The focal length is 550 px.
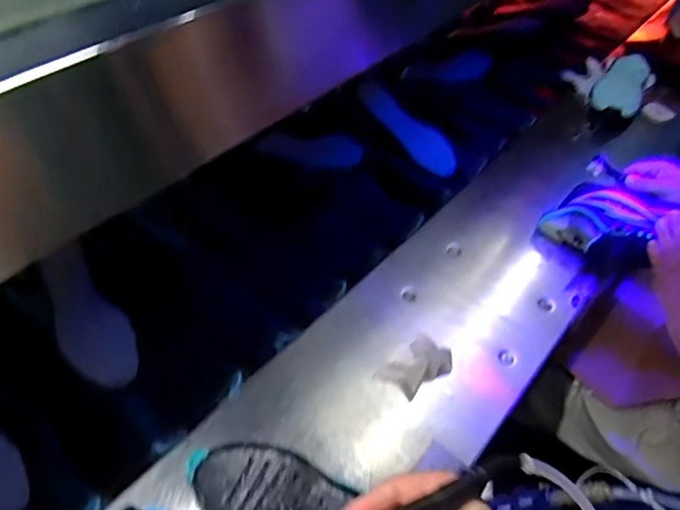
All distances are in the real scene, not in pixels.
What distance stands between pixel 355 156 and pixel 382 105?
17.0 centimetres

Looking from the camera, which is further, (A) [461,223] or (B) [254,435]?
(A) [461,223]

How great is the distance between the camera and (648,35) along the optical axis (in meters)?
1.312

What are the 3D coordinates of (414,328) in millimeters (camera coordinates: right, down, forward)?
(93, 92, 687)

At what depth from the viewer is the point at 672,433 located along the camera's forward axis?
730mm

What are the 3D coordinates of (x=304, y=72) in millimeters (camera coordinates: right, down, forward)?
(-69, -350, 1052)

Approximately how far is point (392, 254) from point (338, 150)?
0.644 ft

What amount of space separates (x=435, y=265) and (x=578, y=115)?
0.533 m

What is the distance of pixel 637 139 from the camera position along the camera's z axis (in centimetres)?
103.7

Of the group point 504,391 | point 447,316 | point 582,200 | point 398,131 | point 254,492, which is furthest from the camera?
point 398,131

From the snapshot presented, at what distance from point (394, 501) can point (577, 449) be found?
2.249ft

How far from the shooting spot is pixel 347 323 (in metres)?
0.691

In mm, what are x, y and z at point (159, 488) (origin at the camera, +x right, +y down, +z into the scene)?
(-171, 222, 523)

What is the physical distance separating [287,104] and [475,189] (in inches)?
15.81

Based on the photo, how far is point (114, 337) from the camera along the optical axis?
25.65 inches

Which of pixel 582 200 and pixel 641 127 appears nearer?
pixel 582 200

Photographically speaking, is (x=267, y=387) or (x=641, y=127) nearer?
(x=267, y=387)

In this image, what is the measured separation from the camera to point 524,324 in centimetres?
70.1

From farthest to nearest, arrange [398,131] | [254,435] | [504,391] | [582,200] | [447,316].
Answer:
[398,131], [582,200], [447,316], [504,391], [254,435]

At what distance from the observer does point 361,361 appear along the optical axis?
0.648 m

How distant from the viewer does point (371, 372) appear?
25.18 inches

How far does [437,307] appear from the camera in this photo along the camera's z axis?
28.13 inches

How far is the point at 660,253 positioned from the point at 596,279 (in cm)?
8.3
